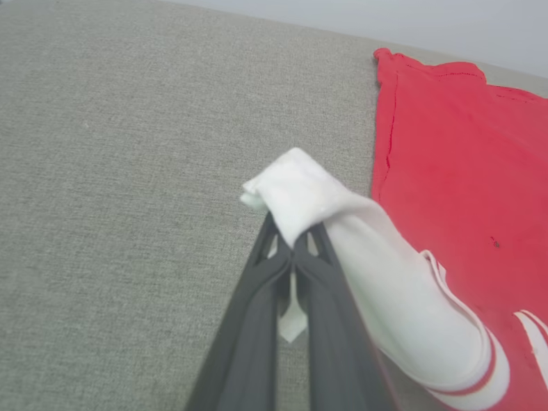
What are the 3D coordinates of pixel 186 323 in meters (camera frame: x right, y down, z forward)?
(-0.044, 0.060, 0.181)

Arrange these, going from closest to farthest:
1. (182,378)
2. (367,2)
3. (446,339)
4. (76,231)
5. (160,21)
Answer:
1. (446,339)
2. (182,378)
3. (76,231)
4. (160,21)
5. (367,2)

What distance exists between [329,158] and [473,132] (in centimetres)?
14.8

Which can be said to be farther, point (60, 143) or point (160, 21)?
point (160, 21)

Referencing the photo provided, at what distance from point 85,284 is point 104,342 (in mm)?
32

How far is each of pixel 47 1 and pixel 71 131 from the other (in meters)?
0.259

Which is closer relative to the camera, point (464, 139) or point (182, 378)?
point (182, 378)

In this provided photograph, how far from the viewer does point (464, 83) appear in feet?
1.130

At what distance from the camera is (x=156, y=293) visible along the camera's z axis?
18.7 centimetres

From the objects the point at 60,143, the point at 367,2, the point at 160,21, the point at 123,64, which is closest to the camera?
the point at 60,143

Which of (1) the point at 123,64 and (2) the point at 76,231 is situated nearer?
(2) the point at 76,231

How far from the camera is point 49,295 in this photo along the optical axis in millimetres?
183

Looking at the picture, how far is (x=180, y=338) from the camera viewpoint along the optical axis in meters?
0.177

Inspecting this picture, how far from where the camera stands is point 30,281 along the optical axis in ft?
0.609

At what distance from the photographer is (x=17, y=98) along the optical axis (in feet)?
0.865

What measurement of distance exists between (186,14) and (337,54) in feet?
0.593

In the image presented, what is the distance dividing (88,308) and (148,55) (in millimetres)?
230

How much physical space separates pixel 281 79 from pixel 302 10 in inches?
12.65

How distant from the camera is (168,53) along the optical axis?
31.9cm

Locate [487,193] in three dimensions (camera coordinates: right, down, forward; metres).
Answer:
(0.162, -0.009, 0.245)

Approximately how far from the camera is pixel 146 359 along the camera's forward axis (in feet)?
0.561

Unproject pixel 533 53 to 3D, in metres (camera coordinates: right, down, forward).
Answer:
(0.468, -0.274, 0.552)

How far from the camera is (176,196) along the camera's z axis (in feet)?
0.722
